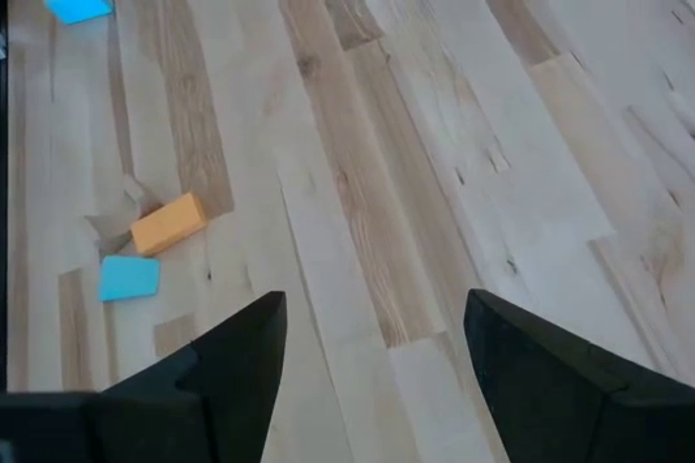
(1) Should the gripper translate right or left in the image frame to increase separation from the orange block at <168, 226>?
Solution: Right
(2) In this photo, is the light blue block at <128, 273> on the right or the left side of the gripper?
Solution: Left
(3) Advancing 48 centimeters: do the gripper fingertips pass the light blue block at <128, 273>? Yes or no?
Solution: Yes
